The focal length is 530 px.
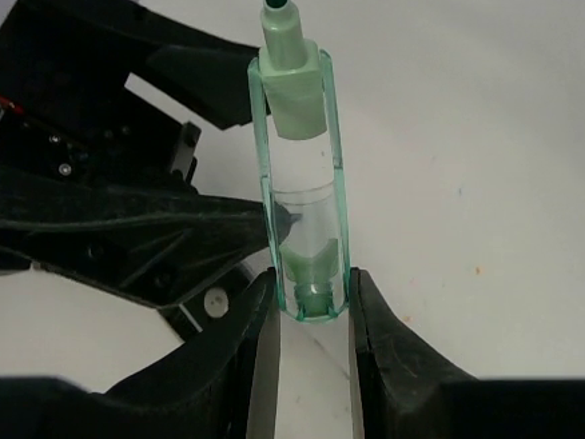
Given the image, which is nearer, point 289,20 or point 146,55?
point 289,20

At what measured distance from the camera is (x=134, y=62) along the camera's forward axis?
0.729 ft

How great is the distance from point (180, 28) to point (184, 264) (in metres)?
0.096

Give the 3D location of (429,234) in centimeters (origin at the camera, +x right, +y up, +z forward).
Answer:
(11.3, -1.2, 42.8)

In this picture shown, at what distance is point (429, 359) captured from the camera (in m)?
0.082

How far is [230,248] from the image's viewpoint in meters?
0.205

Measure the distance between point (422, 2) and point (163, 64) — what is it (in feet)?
1.025

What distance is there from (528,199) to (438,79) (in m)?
0.127

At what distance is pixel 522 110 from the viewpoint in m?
0.398

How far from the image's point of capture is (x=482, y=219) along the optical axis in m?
0.406

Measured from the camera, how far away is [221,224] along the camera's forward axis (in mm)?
188

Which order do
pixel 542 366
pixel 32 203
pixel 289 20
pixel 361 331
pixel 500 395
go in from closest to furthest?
1. pixel 500 395
2. pixel 361 331
3. pixel 289 20
4. pixel 32 203
5. pixel 542 366

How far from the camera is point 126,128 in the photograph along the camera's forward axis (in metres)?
0.230

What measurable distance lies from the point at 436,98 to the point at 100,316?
0.442 m

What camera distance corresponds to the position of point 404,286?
434 mm

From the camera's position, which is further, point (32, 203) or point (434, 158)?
point (434, 158)

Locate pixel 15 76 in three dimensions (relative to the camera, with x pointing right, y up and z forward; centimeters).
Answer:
(-10.1, 5.2, 19.9)

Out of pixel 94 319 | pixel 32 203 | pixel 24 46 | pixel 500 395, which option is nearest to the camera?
pixel 500 395

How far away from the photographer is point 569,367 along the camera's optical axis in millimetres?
362

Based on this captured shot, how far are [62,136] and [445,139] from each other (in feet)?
1.014

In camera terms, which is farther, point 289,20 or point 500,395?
point 289,20

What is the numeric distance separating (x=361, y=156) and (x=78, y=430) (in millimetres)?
446

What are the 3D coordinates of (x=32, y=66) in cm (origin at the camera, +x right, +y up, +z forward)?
(-9.7, 5.8, 20.4)
